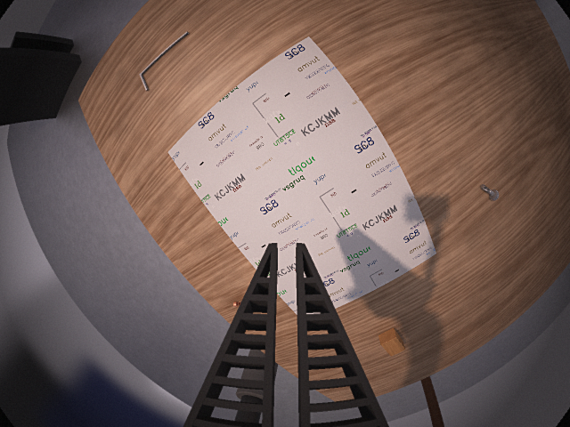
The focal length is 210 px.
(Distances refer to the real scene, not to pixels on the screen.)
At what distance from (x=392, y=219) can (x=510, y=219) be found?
0.713 ft

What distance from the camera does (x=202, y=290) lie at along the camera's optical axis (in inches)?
11.64

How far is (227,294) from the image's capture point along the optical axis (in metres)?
0.29

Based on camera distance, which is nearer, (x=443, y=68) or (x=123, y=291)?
(x=443, y=68)

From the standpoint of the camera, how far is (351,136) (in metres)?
0.20

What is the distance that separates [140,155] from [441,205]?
38.8 centimetres

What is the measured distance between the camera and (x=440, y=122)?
17.7 centimetres

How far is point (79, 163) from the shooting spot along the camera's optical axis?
128.0cm

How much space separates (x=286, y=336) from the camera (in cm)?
30.6

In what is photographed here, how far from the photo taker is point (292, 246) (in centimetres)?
24.9

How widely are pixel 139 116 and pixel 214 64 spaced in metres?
0.12

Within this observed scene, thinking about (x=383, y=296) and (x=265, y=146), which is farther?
(x=383, y=296)

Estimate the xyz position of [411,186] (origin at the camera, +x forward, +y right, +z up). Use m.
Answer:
(0.206, 0.139, 0.030)

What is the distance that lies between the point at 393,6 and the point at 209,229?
13.93 inches

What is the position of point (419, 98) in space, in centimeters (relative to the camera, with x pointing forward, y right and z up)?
(17.3, 14.3, 12.2)

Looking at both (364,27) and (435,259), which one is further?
(435,259)

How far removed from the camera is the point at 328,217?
0.23 metres

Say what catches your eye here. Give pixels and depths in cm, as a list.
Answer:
- bolt (492,193): 18.0 cm
- hex key (161,54): 18.5 cm
- block (391,342): 26.0 cm
